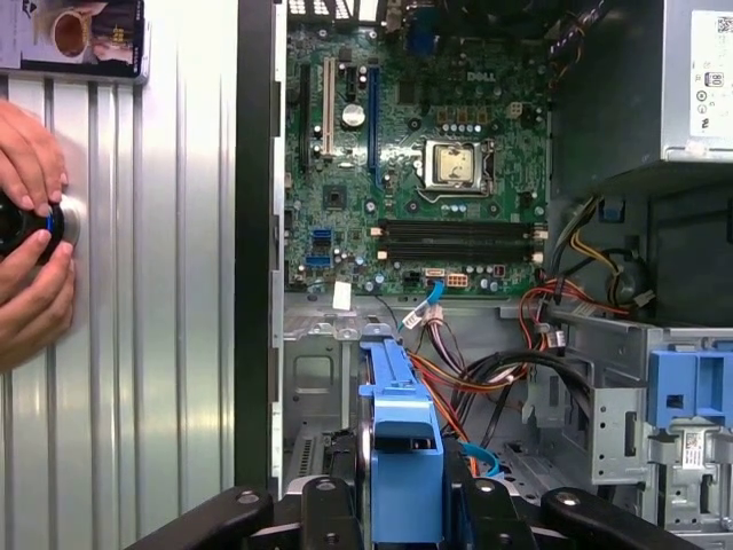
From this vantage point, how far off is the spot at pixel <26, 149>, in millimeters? 373 millimeters
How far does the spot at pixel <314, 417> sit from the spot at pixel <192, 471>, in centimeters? 12.7 centimeters
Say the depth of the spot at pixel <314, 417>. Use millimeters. 431 millimeters
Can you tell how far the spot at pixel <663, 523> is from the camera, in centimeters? 28.6 centimeters
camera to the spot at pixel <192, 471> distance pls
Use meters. 0.429 meters
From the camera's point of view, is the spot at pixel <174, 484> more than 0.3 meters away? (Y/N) Y
